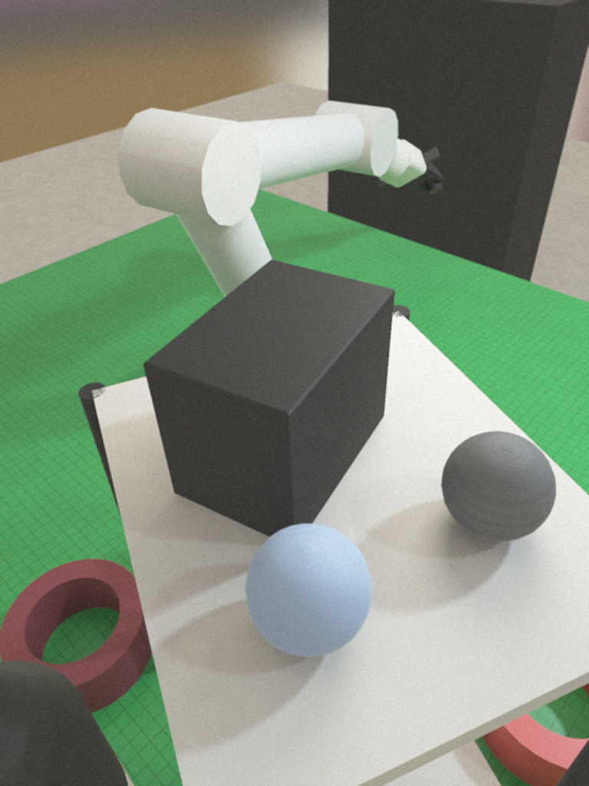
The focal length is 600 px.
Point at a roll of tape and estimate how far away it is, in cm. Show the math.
Position in the image: (70, 599)
Edge pixels: (23, 591), (147, 663)
Apparent span = sqrt((147 - 23)**2 + (663 - 591)**2) = 143 px
Actual span ~ 12.2 cm
Distance = focal length * actual span / apparent span = 600 * 12.2 / 143 = 51.2 cm
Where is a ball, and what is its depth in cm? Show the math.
Position in the image: (498, 486)
Edge pixels: (441, 486), (555, 486)
Apparent span = 555 - 441 = 114 px
Actual span ~ 4.1 cm
Distance = focal length * actual span / apparent span = 600 * 4.1 / 114 = 21.6 cm
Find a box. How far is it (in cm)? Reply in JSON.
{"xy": [274, 394], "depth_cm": 20.2}
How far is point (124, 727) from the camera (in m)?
0.470
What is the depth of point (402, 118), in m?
2.046
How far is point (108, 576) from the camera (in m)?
0.520
